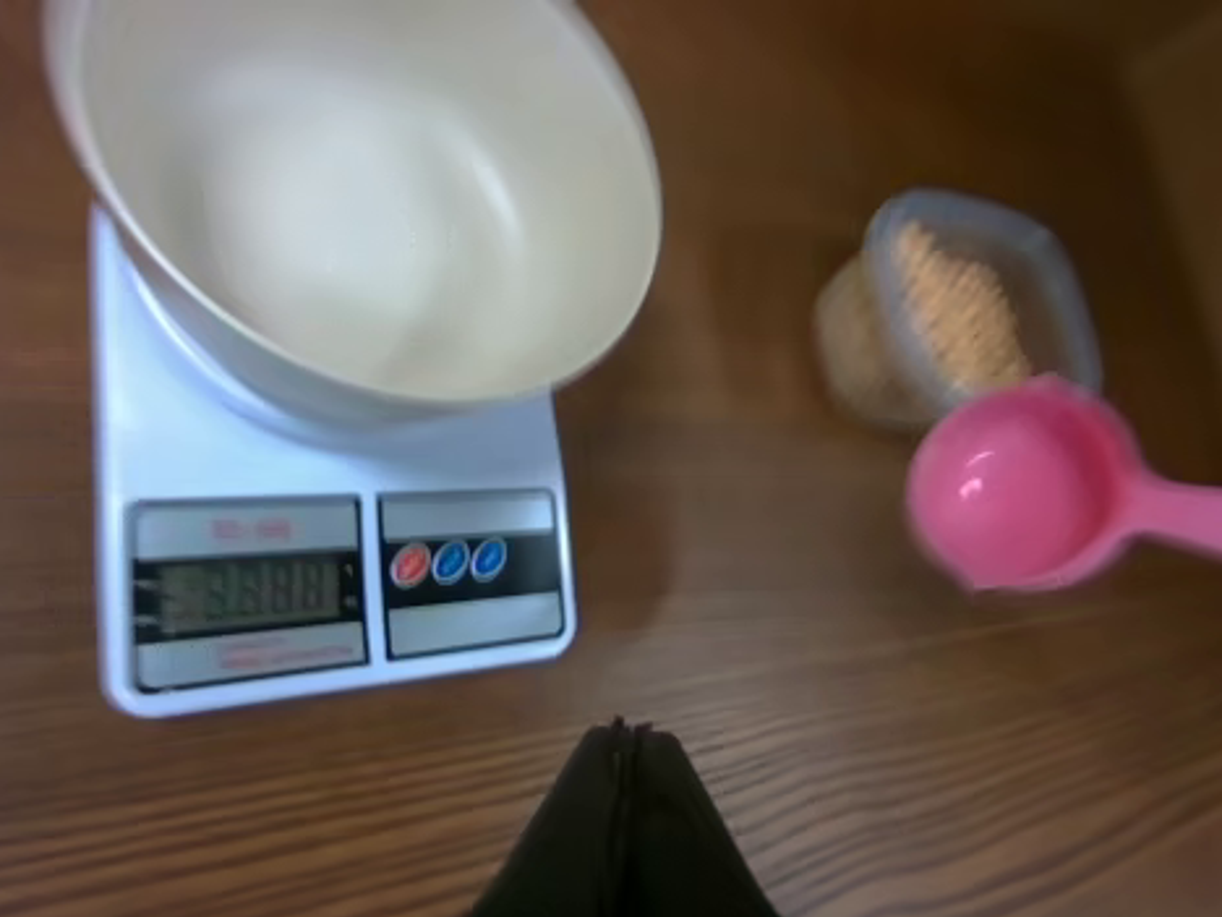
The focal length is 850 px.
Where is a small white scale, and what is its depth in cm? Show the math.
Pixel: (335, 560)
Endpoints: (99, 466), (558, 449)
Size in the image = sqrt((558 - 99)^2 + (466 - 449)^2) = 459 px
True size: about 15.0 cm
Depth = focal length * true size / size in the image = 850 * 15.0 / 459 = 27.8 cm
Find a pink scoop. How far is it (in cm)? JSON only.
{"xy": [1037, 492], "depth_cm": 30.5}
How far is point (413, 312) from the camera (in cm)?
29.4
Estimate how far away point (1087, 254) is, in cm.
68.1
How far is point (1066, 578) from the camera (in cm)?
28.1
